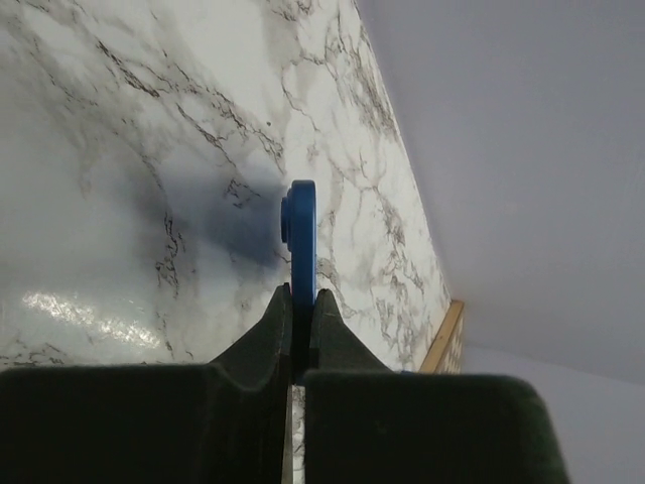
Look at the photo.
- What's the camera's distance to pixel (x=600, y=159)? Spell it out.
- Thirty-nine centimetres.
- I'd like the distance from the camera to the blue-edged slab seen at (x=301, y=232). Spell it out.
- Twelve centimetres.
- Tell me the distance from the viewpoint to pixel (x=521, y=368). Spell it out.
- One hundred one centimetres.
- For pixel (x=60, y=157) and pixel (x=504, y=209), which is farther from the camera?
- Pixel (x=504, y=209).
